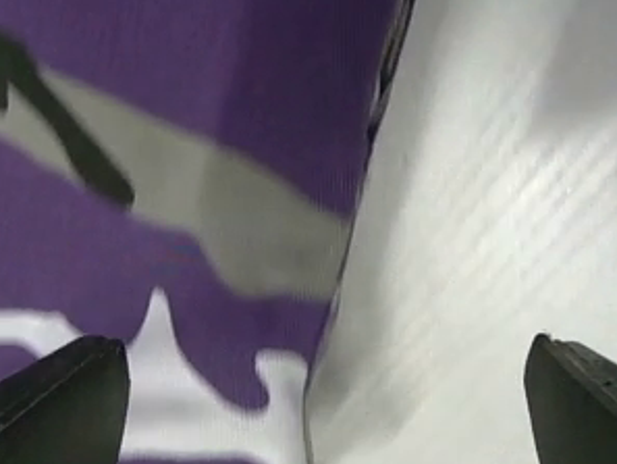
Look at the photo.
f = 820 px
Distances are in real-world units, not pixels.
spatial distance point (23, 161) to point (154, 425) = 7 cm
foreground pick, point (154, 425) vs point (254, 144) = point (254, 144)
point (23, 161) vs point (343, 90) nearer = point (343, 90)
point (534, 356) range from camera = 15 cm
